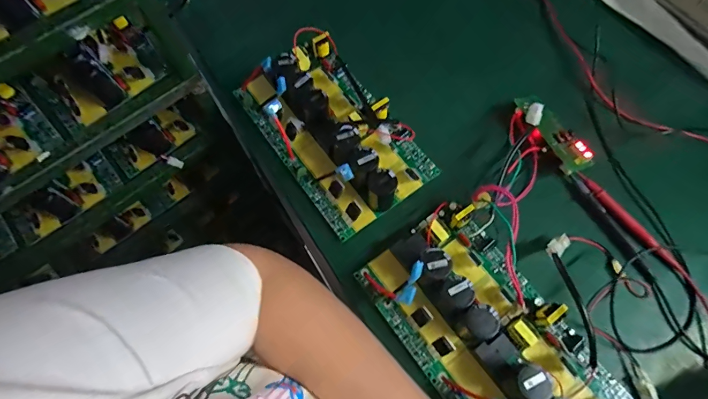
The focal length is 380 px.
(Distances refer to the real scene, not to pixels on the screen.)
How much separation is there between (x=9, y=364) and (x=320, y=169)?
313mm

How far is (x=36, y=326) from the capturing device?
6.85 inches

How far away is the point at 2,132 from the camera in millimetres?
414

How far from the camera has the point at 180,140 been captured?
22.24 inches

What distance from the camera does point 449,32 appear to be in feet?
2.076

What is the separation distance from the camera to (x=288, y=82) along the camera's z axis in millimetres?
426

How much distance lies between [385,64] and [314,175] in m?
0.295

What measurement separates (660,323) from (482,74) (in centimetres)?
47.0

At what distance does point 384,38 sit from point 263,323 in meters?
0.486

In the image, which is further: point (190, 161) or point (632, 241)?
point (190, 161)

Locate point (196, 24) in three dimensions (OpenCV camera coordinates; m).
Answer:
(-0.238, -0.264, 0.571)

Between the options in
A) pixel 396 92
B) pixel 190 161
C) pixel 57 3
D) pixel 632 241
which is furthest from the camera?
pixel 396 92

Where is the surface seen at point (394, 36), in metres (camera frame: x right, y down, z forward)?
(0.066, -0.262, 0.606)

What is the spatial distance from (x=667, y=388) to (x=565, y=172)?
0.739 feet

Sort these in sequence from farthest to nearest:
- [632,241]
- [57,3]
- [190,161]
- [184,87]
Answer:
[190,161]
[184,87]
[632,241]
[57,3]

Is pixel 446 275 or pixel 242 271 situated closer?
pixel 242 271

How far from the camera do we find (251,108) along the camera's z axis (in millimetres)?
466

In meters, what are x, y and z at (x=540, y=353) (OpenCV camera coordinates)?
(0.178, 0.147, 0.361)

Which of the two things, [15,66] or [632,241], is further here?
[632,241]

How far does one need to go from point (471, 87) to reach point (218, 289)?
23.08 inches

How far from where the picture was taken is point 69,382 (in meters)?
0.166

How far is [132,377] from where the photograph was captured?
192 millimetres

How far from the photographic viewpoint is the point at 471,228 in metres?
0.403
